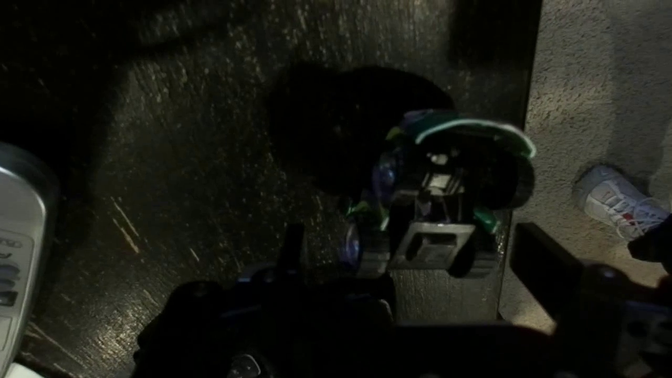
[request] With the shoe as the goal, is the required motion of the grey remote to the left or to the right in the image?
[reply] right
[request] If the gripper picked up the grey remote, would it bring it closer to the camera or farther from the camera to place it at the shoe?
[reply] farther
[request] If the gripper fingers can only open to 40 millimeters, is the shoe narrow enough to fit between them? True or false?
[reply] false
